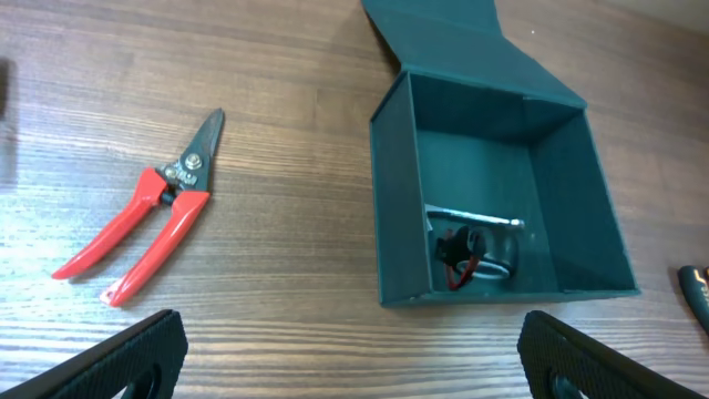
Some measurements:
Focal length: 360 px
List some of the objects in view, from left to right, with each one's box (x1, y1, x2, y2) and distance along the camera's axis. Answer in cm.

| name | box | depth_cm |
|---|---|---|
| dark brown object | [0, 0, 709, 398] | 27.7 |
| red handled pruning shears | [52, 109, 224, 307] | 27.1 |
| dark green box | [362, 0, 639, 305] | 36.6 |
| silver metal rod | [425, 204, 525, 229] | 35.8 |
| black and red object | [438, 226, 486, 290] | 28.7 |

